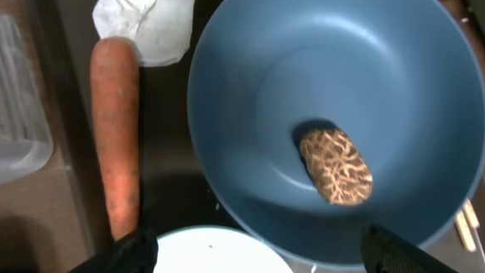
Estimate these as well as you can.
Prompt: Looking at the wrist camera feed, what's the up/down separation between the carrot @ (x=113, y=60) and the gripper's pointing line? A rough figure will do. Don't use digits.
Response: Four centimetres up

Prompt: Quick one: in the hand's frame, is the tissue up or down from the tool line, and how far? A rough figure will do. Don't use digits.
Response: Seven centimetres up

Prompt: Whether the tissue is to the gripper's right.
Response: No

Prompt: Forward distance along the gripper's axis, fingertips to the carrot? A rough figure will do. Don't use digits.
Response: Eleven centimetres

